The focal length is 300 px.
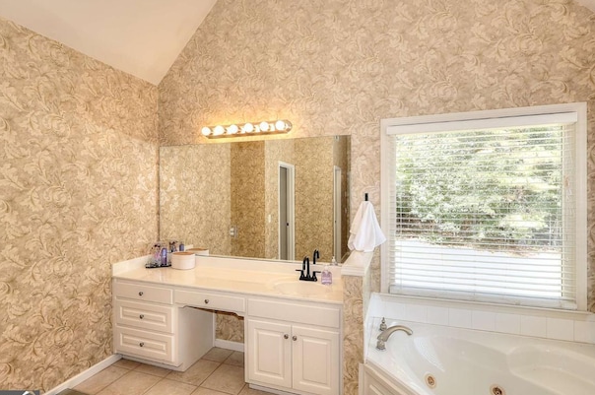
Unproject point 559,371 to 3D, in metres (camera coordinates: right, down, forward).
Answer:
(1.59, 1.06, 1.86)

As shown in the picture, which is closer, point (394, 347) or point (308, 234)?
point (394, 347)

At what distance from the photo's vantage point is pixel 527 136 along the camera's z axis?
82.5 inches

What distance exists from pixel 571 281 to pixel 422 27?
205cm

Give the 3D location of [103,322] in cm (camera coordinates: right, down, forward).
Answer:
(-167, 108, 258)

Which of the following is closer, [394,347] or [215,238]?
[394,347]

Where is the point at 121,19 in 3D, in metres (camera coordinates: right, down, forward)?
(-1.37, -1.39, 2.37)

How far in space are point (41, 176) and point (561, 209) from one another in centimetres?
356

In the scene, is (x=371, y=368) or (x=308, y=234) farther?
(x=308, y=234)

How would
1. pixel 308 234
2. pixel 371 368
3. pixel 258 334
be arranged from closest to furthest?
1. pixel 371 368
2. pixel 258 334
3. pixel 308 234

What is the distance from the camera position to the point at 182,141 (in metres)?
3.03

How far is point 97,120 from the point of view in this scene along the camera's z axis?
248cm

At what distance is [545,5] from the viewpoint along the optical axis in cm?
204

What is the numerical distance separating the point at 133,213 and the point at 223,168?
0.93m

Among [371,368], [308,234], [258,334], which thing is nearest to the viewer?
[371,368]

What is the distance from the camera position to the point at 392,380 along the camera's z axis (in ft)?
5.53

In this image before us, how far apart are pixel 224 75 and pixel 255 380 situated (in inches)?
102

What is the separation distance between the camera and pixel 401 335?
214cm

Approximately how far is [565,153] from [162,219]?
3391mm

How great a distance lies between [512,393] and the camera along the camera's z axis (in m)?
1.84

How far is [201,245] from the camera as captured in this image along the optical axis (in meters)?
3.01

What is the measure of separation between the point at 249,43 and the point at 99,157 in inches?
63.8

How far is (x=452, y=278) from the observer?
2255 millimetres
